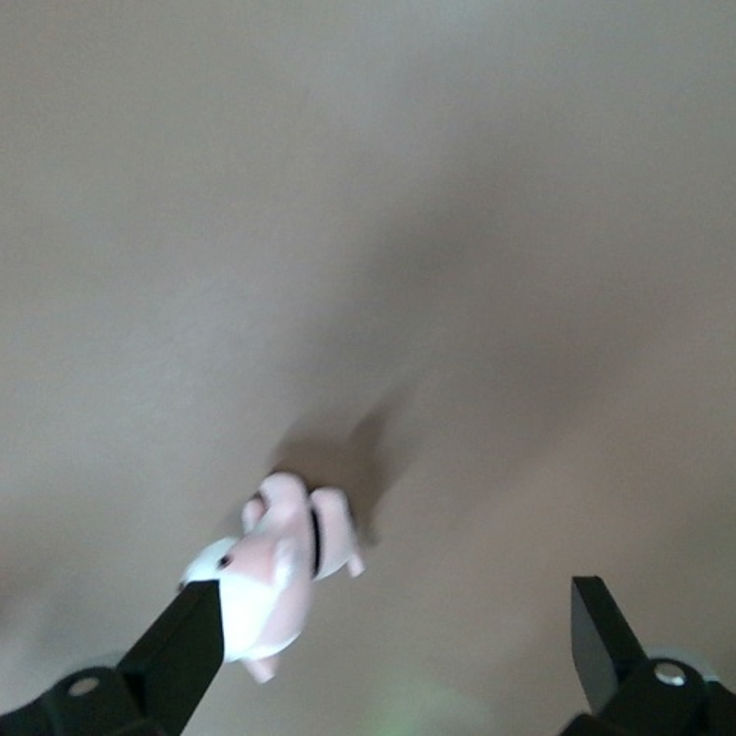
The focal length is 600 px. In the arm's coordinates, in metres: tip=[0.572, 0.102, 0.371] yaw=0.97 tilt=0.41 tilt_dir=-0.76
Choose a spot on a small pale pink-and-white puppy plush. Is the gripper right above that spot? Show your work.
Small pale pink-and-white puppy plush: at (298, 540)
Where the gripper would land: (447, 218)
Gap right in the image: about -0.135 m
Gap up in the image: about -0.274 m
Image right, in the arm's axes = (cos(yaw), sin(yaw)) = (cos(0.97), sin(0.97)) = (0.565, 0.825)
Image up, in the arm's axes = (-sin(yaw), cos(yaw)) = (-0.825, 0.565)
Move = gap right * image right + gap up * image up = -0.135 * (0.565, 0.825) + (-0.274) * (-0.825, 0.565) = (0.150, -0.266) m
New position = tip + move = (0.572, 0.102) + (0.150, -0.266) = (0.722, -0.164) m
Distance to move = sqrt(0.150^2 + (-0.266)^2) = 0.305 m
Lined up (within 0.02 m)? 0.305 >= 0.02, so no
